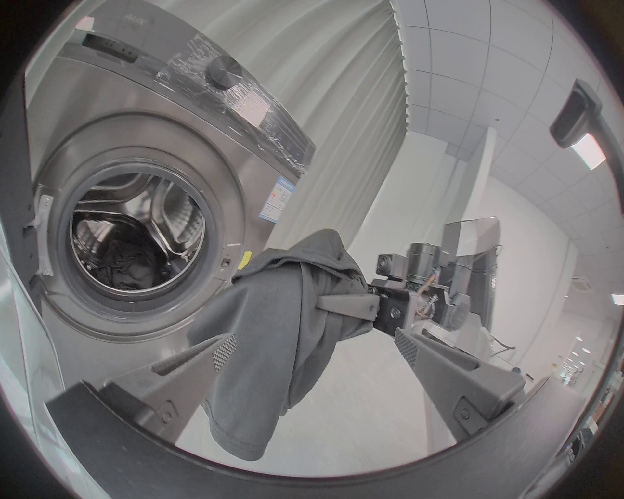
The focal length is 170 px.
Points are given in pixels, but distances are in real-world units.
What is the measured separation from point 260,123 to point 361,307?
13.54 inches

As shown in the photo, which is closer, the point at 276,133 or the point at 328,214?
the point at 276,133

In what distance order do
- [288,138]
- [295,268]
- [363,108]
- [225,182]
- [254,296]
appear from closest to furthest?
[254,296] → [295,268] → [225,182] → [288,138] → [363,108]

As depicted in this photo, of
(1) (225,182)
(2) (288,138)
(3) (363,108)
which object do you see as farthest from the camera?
(3) (363,108)

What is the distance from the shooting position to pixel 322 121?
88.7 cm

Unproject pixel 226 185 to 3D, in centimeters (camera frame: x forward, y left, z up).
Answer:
(29.1, 16.3, 12.2)

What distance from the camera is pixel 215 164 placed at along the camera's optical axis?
253 millimetres

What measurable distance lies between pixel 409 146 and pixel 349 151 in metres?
1.814

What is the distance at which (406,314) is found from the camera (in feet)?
0.479

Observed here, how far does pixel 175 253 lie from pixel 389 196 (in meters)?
2.646

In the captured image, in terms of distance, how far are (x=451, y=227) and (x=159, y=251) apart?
2.620 feet

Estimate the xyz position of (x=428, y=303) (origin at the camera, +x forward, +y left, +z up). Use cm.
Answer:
(21.5, -17.7, -8.3)

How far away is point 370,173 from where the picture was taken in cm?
182.4

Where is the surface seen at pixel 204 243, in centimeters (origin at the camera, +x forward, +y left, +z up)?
(34.3, 24.0, 1.1)

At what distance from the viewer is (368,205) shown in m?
2.390

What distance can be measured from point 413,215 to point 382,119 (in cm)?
146.3

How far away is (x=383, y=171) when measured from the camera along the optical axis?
2180 millimetres

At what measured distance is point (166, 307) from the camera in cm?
29.8

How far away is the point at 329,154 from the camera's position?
110.6 cm

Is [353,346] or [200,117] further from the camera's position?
[353,346]

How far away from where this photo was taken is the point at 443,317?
0.214 metres

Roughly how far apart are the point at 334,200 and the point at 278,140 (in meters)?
1.238

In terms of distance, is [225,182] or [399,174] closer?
[225,182]
